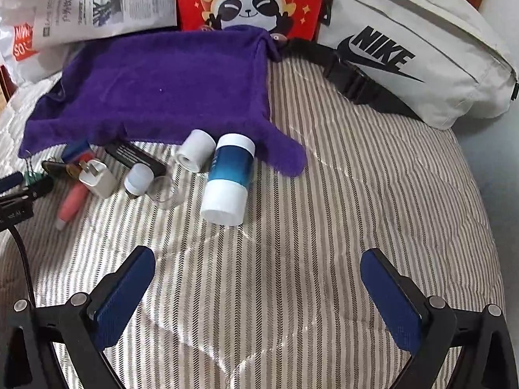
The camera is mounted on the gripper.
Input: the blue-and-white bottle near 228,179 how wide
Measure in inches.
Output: 1.4 in
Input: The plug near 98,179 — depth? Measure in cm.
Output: 19.0 cm
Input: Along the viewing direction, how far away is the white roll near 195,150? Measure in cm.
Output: 21.4 cm
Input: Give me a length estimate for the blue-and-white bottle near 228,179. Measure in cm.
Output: 8.1 cm
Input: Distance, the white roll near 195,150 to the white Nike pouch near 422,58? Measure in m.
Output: 0.307 m
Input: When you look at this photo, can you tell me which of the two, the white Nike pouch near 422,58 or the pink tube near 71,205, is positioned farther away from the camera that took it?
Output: The white Nike pouch
